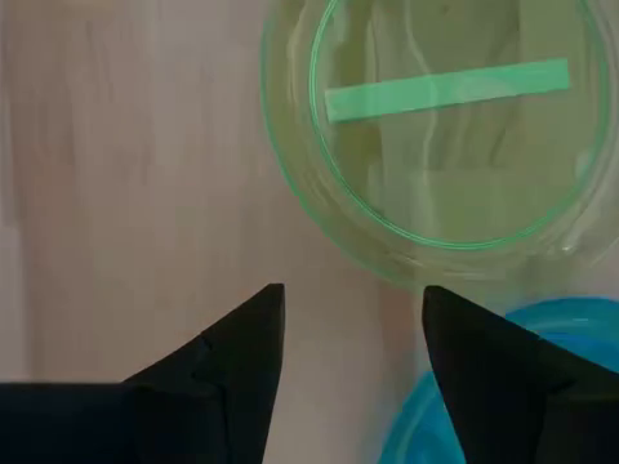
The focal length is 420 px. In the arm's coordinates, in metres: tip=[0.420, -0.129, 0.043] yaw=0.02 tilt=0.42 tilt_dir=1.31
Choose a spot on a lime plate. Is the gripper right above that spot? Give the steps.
Lime plate: pixel (473, 129)
Where the gripper would land: (337, 294)
Error right in the picture ≈ 0.053 m
Error up in the picture ≈ 0.062 m
Picture right, in the arm's axes = (cos(yaw), sin(yaw)) = (cos(0.02), sin(0.02)) = (1.000, 0.020)
Picture up, in the arm's axes = (-sin(yaw), cos(yaw)) = (-0.020, 1.000)
Move = error right × picture right + error up × picture up = 0.053 × (1.000, 0.020) + 0.062 × (-0.020, 1.000) = (0.052, 0.063) m
Target = tip + move = (0.420, -0.129) + (0.052, 0.063) = (0.472, -0.066) m
Length of the move = √(0.052² + 0.063²) = 0.082 m
Lined up (within 0.02 m)? 0.082 ≥ 0.02, so no
